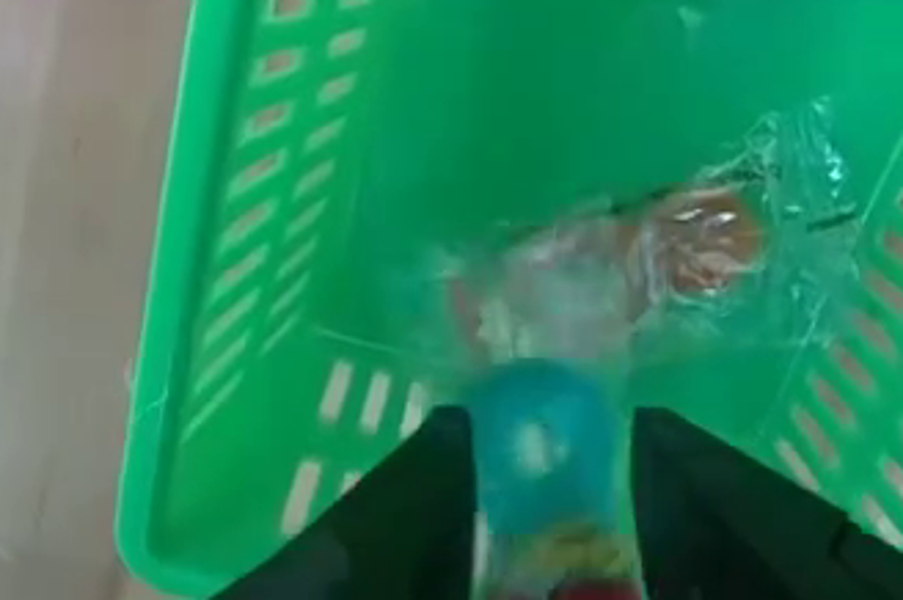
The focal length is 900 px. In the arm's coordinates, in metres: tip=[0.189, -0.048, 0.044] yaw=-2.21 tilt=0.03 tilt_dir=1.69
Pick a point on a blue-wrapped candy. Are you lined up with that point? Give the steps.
Blue-wrapped candy: at (546, 461)
Spot straight below the gripper: (555, 444)
Offset right in the image ≈ -0.001 m
Offset up in the image ≈ 0.000 m
Image right, in the arm's axes = (cos(yaw), sin(yaw)) = (cos(-2.21), sin(-2.21)) = (-0.597, -0.803)
Image up, in the arm's axes = (-sin(yaw), cos(yaw)) = (0.803, -0.597)
Move = offset right * image right + offset up * image up = -0.001 * (-0.597, -0.803) + 0.000 * (0.803, -0.597) = (0.001, 0.001) m
Goal = tip + move = (0.189, -0.048) + (0.001, 0.001) = (0.190, -0.047) m
Length of the move = sqrt(0.001^2 + 0.001^2) = 0.001 m
Lined up (within 0.02 m)? 0.001 < 0.02, so yes
